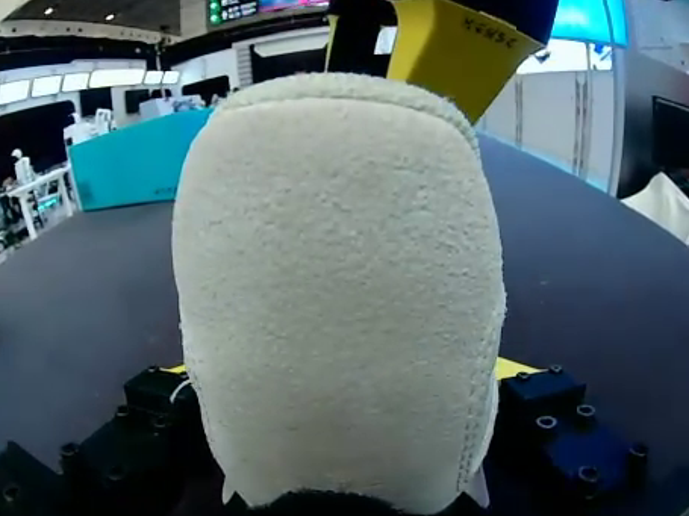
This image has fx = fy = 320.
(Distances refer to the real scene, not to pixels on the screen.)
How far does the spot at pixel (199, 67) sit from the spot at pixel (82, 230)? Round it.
Straight line: 269 inches.
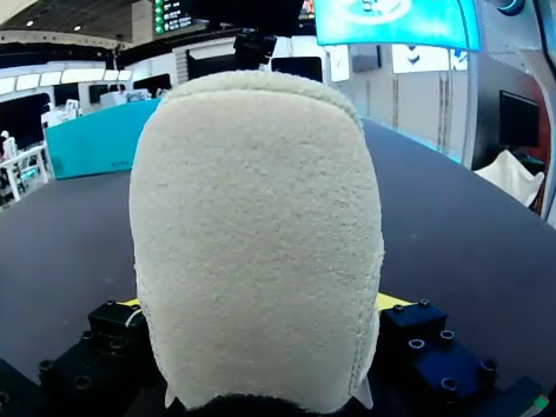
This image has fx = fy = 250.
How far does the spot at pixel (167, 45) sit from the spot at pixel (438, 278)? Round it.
Straight line: 282 inches.
